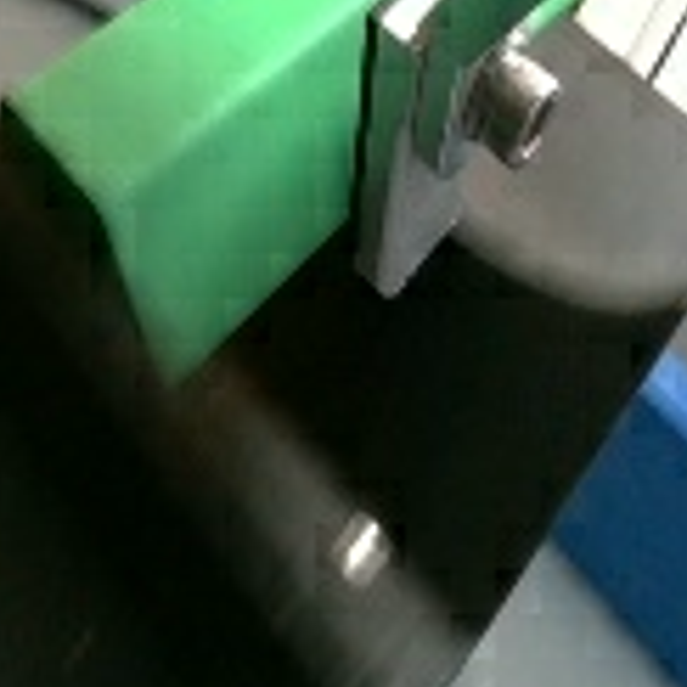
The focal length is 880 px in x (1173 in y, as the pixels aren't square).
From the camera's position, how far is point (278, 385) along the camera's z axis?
0.20m

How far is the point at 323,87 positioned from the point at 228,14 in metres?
0.01

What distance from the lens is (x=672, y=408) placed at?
28.2cm

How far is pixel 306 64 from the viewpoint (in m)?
0.11

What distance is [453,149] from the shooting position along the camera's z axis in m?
0.12

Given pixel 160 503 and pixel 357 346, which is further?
pixel 357 346

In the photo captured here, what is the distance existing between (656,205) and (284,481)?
1.536 feet

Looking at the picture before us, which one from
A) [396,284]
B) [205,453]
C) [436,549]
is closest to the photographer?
[205,453]

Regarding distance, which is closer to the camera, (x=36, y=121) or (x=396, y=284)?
(x=36, y=121)

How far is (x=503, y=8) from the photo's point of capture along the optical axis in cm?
11.1

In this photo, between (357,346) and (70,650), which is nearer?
(70,650)

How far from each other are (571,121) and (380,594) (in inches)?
19.05

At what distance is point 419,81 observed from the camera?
0.11 m

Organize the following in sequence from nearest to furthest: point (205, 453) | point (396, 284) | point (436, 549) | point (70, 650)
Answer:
point (205, 453), point (70, 650), point (396, 284), point (436, 549)

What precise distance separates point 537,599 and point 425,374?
9.1 centimetres

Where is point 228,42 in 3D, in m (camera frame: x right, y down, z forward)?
(-0.014, -0.028, 0.108)

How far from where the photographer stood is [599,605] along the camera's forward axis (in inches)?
11.20

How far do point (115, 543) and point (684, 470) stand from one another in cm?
20.8

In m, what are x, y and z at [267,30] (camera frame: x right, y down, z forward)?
(-0.010, -0.030, 0.109)

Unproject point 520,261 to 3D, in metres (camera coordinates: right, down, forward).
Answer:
(0.035, -0.013, 0.182)

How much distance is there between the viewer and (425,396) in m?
0.18

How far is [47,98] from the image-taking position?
10.2 cm

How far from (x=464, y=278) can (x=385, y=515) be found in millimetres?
41
